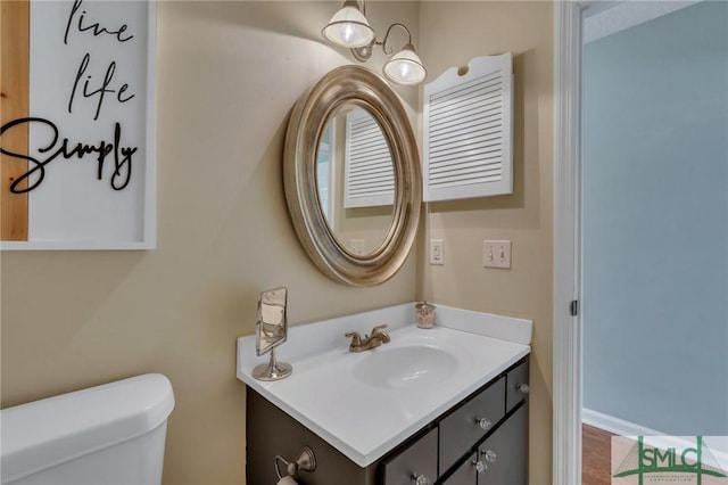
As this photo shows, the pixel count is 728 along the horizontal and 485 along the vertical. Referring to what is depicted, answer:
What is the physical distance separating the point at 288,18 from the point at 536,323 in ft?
4.60

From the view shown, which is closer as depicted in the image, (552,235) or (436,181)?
(552,235)

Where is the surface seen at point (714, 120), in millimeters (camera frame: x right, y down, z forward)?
(1879, -655, 1815)

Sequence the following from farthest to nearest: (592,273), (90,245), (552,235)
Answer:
(592,273) > (552,235) > (90,245)

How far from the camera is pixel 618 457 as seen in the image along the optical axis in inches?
75.2

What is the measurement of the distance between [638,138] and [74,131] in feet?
8.68

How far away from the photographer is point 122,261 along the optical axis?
2.69ft

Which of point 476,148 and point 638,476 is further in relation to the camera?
point 638,476

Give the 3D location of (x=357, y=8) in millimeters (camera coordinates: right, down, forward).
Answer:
(-21, -782, 1135)

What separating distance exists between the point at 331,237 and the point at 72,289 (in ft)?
2.33

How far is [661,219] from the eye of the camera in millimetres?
1968

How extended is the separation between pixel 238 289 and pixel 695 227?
2.37 metres

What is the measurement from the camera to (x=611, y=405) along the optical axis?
7.13 feet

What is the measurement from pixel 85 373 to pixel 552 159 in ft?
5.05

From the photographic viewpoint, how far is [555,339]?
4.07 feet

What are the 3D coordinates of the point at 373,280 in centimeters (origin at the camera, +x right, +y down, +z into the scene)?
(4, 15, 135)

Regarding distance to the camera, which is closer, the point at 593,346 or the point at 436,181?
the point at 436,181

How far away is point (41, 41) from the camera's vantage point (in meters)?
0.71

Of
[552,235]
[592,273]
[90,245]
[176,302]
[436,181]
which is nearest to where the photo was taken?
[90,245]

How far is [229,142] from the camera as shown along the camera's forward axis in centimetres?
100

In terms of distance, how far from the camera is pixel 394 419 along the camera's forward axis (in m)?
0.76

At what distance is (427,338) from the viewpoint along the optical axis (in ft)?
4.52

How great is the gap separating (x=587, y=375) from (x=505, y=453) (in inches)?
60.5
